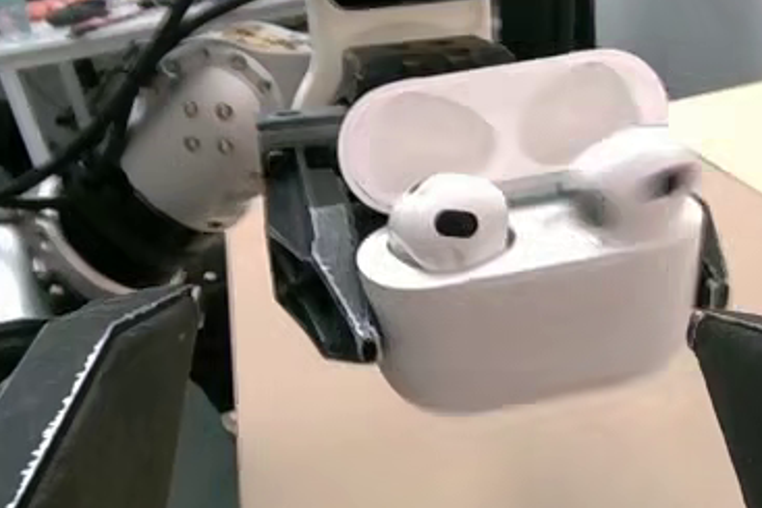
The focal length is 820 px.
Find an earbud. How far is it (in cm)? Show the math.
Pixel: (451, 220)
Endpoints: (389, 222), (507, 222)
Size in pixels = 507 - 389 = 118 px
True size ≈ 1.7 cm
Distance from the camera = focal length * true size / size in pixels = 820 * 1.7 / 118 = 11.8 cm
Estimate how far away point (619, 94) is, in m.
0.13
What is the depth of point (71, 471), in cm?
6.3
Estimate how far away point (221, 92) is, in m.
0.27
